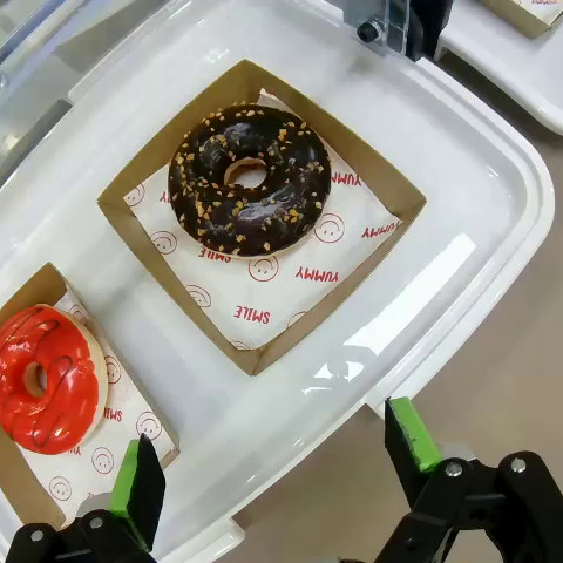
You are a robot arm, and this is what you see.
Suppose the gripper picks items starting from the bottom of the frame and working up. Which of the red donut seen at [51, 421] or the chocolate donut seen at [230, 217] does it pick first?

the red donut

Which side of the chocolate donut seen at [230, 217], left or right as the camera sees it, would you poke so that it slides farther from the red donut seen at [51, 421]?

left

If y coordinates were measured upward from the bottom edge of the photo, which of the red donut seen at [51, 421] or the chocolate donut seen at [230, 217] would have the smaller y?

the red donut

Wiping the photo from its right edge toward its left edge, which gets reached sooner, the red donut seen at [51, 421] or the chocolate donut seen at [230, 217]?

the chocolate donut

